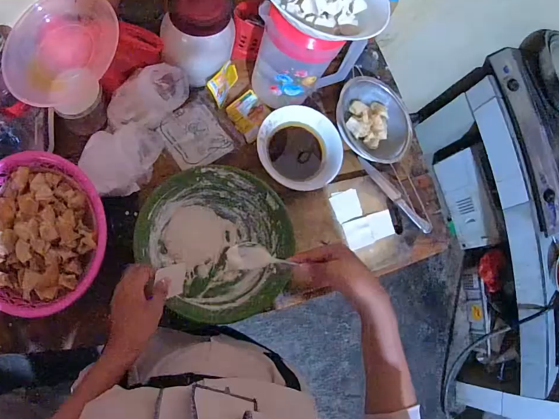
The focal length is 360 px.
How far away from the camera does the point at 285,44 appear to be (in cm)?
50.8

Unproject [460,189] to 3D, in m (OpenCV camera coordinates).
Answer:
(0.844, -0.068, 1.526)

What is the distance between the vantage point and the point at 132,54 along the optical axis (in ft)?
1.704

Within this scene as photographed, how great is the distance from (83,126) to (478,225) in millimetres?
1565

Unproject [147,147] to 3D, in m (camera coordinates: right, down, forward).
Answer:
(-0.210, -0.099, 0.550)

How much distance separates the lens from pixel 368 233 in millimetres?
662

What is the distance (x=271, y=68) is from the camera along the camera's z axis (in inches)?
22.39

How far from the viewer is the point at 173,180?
539 mm

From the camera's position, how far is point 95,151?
518 mm

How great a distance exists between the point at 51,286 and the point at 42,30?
0.435 meters

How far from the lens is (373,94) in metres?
0.680

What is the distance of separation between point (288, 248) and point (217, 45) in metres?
0.359

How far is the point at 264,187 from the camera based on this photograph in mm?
575

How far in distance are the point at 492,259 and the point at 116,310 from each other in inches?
62.38

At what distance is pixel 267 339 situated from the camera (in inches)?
53.46

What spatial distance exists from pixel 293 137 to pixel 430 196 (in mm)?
389

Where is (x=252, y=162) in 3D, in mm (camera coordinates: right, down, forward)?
(-50, -85, 660)
